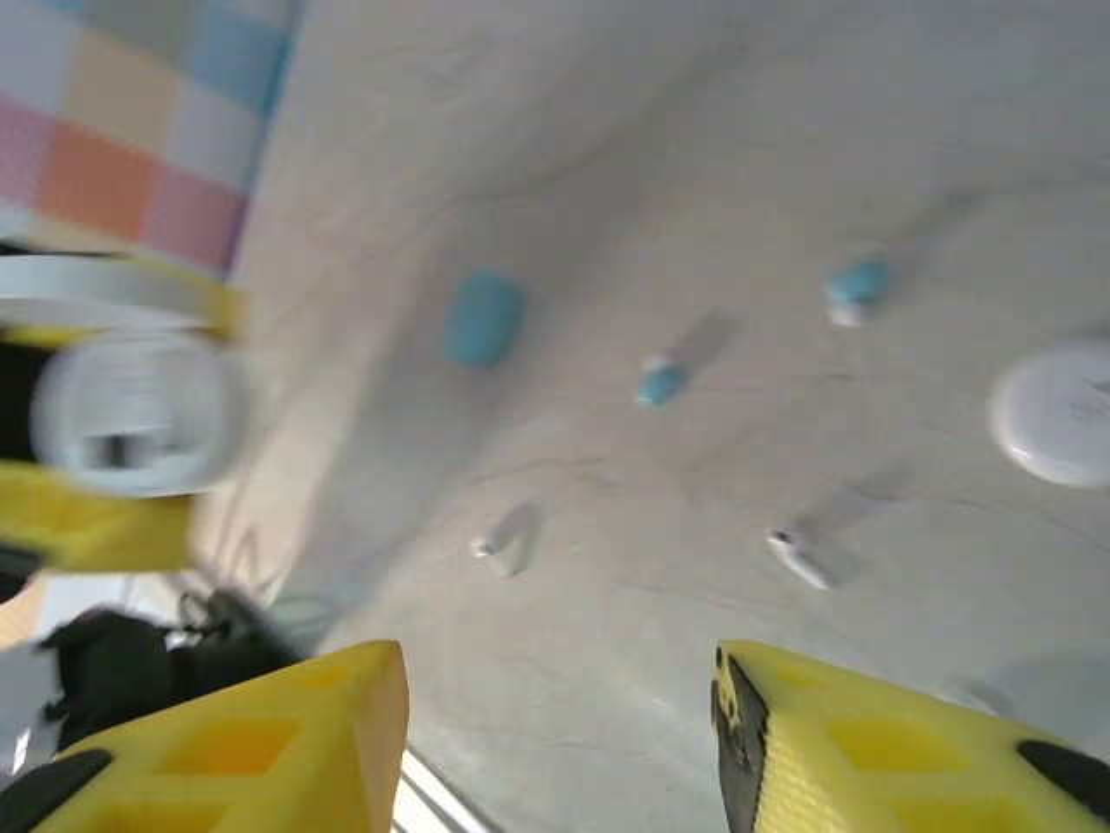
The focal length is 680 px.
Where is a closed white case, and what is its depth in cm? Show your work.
Pixel: (1058, 412)
Edges: (1047, 347), (1047, 481)
Size in the image = 481 - 347 = 134 px
Real size ~ 4.5 cm
Distance from the camera = focal length * real size / size in the image = 680 * 4.5 / 134 = 22.8 cm
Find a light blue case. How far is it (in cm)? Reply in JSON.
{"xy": [481, 318], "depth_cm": 40.6}
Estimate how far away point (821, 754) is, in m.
0.062
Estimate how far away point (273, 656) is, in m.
0.523
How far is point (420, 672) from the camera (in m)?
0.429
